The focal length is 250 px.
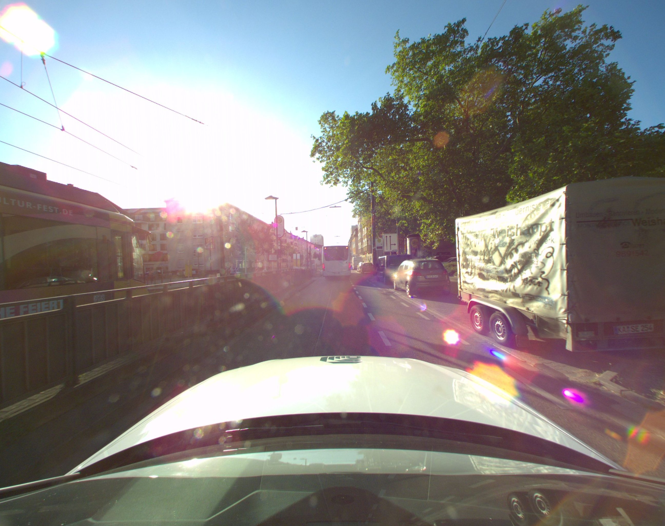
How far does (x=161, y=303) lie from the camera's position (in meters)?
3.97

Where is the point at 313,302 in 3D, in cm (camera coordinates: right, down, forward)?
(-97, 161, 1003)

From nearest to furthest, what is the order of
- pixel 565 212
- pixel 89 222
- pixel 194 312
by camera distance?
pixel 565 212
pixel 194 312
pixel 89 222

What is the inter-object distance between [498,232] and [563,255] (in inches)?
50.0

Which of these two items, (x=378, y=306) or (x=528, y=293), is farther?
(x=378, y=306)

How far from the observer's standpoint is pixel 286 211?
33.2 meters

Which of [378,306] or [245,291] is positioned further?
[378,306]

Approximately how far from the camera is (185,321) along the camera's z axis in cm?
458

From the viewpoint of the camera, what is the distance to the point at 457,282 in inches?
248

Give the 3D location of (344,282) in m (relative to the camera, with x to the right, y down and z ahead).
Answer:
(0.64, 1.64, 20.23)

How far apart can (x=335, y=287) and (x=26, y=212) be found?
12764mm

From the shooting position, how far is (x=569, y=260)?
130 inches

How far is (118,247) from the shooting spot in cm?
688

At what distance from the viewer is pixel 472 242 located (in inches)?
214

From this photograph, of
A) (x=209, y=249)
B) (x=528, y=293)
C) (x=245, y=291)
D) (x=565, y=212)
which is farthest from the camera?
(x=209, y=249)

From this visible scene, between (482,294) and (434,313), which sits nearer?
(482,294)

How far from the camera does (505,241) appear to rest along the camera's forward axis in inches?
172

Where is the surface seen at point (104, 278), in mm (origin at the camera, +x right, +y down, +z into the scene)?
(-5469, 385, 5844)

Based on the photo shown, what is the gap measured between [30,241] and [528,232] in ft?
27.7

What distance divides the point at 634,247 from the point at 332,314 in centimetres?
610

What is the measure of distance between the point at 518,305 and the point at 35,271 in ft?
28.9

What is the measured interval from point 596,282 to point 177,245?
5600 centimetres

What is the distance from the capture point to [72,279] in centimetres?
571
